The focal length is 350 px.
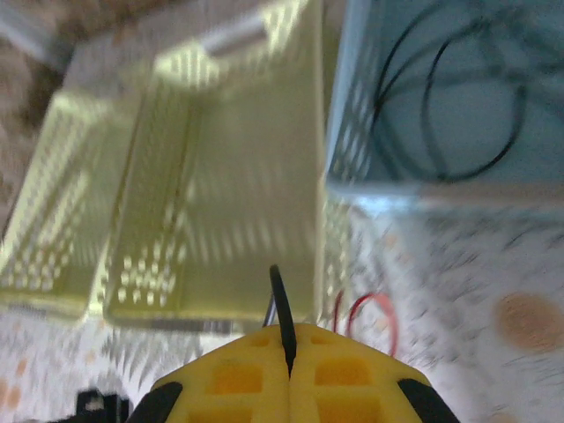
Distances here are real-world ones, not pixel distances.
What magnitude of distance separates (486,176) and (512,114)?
0.054 meters

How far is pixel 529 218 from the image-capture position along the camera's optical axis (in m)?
0.241

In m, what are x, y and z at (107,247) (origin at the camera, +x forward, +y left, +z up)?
(0.328, 0.170, -0.034)

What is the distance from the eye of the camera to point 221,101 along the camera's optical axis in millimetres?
431

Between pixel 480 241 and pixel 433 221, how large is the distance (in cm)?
3.6

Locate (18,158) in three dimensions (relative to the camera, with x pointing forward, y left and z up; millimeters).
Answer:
(691, 540, 108)

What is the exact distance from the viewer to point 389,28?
0.337m

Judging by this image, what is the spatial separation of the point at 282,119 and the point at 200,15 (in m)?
0.279

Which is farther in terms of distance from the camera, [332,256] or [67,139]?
[67,139]

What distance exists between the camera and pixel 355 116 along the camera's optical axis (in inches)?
10.86

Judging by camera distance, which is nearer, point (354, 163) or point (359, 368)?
point (359, 368)

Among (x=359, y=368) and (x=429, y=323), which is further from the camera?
(x=429, y=323)

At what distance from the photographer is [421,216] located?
0.277 meters

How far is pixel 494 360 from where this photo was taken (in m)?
0.227

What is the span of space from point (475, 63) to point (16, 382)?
66.4 centimetres

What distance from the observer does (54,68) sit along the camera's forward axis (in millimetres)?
749

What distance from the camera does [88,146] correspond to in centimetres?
52.2

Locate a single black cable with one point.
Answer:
(280, 300)
